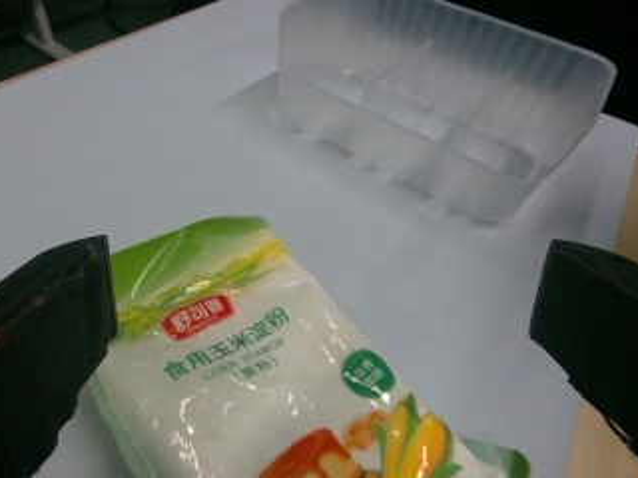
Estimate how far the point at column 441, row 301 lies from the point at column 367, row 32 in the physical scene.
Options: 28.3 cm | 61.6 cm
28.3 cm

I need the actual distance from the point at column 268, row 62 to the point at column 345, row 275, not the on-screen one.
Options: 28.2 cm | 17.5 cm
28.2 cm

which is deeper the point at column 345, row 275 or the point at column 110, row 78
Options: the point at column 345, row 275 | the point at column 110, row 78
the point at column 110, row 78

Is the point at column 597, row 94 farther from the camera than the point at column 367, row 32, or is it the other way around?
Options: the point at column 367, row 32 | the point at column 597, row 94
the point at column 367, row 32

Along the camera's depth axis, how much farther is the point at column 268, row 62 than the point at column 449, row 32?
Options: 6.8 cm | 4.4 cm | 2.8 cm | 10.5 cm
6.8 cm

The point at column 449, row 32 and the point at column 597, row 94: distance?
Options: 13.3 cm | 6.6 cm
13.3 cm

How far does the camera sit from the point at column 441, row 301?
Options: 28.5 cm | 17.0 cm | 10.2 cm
28.5 cm

